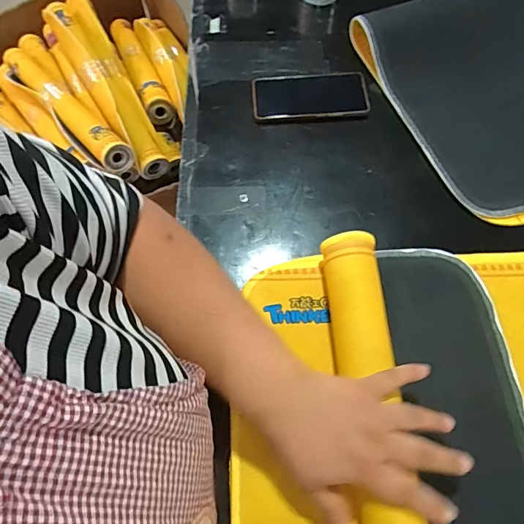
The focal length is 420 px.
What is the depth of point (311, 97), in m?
0.622
